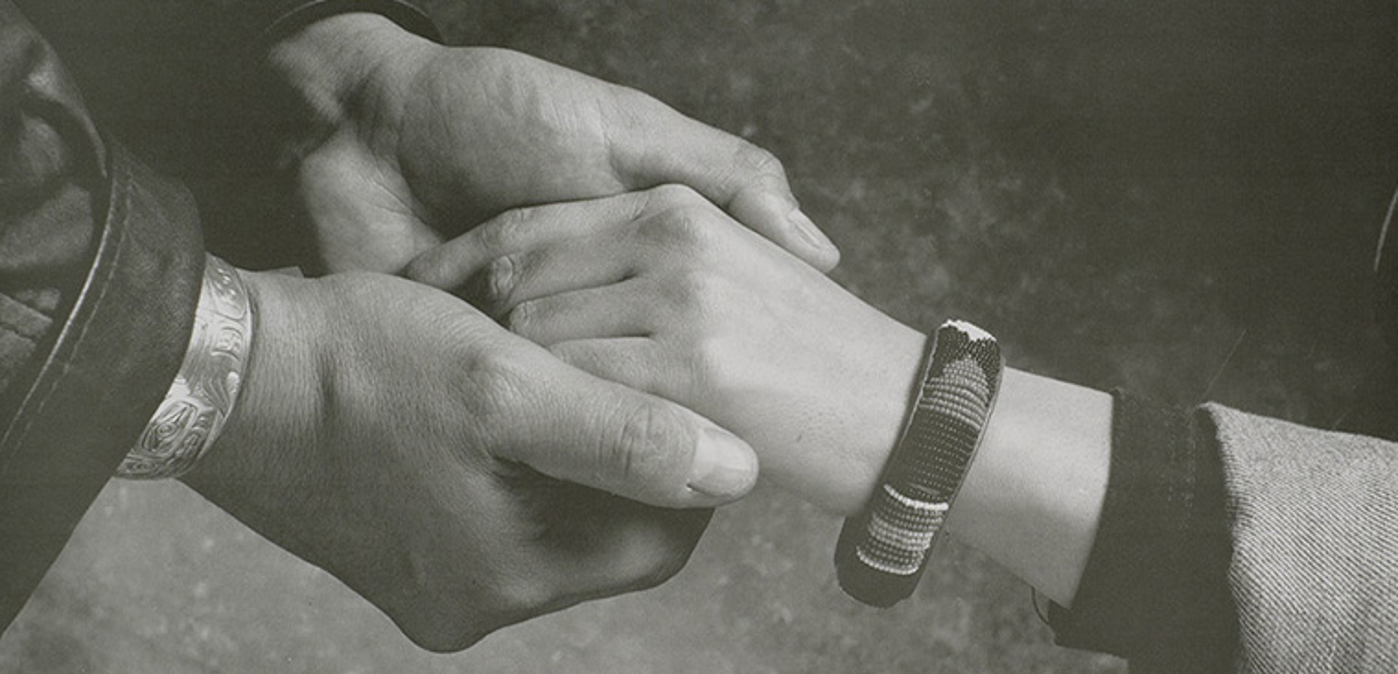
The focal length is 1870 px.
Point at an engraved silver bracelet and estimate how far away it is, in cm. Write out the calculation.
Pixel: (199, 382)
Endpoints: (159, 477), (236, 269)
Size in the image = √((236 − 159)² + (477 − 269)²) = 222 px
Real size ≈ 5.5 cm
Distance from the camera = focal length × real size ÷ size in the image = 1870 × 5.5 ÷ 222 = 46.3 cm
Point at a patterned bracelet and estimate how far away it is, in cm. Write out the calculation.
Pixel: (923, 468)
Endpoints: (864, 601), (982, 332)
Size in the image = √((982 − 864)² + (601 − 332)²) = 294 px
Real size ≈ 7.7 cm
Distance from the camera = focal length × real size ÷ size in the image = 1870 × 7.7 ÷ 294 = 49.0 cm
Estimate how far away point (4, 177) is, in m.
0.412
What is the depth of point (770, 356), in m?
0.500
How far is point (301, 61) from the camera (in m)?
0.568
